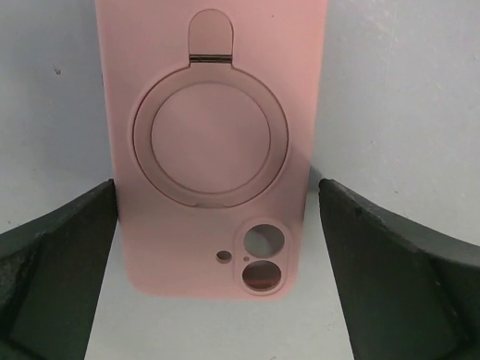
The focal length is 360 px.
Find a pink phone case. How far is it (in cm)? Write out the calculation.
Location: (215, 30)
Endpoints: (107, 108), (316, 108)
Size in pixels = 316 − 107 = 209 px
Physical size ≈ 7.1 cm
Depth = focal length × physical size / size in pixels = 360 × 7.1 / 209 = 12.2 cm
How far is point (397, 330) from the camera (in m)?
0.083
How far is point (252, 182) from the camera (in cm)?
13.1
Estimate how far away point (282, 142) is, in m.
0.126
